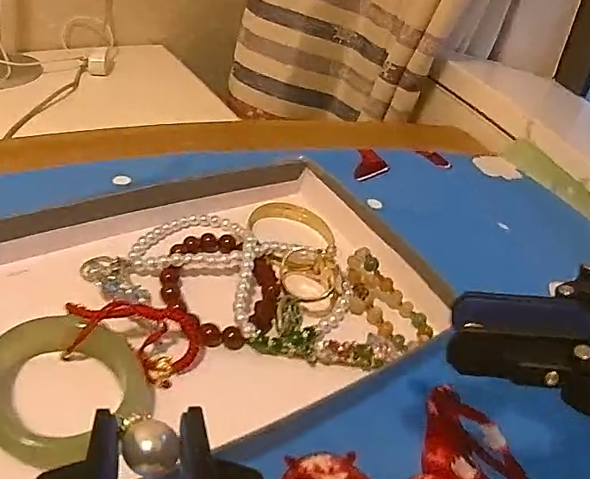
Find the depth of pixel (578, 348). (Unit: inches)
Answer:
About 6.2in from the camera.
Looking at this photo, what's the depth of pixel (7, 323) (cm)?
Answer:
The depth is 24.4cm.
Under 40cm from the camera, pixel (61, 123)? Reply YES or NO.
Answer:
NO.
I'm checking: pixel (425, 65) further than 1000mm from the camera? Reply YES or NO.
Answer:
NO.
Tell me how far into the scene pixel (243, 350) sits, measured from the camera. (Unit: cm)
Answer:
Pixel (243, 350) sits about 28.1cm away.
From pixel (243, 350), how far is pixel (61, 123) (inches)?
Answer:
approx 22.6in
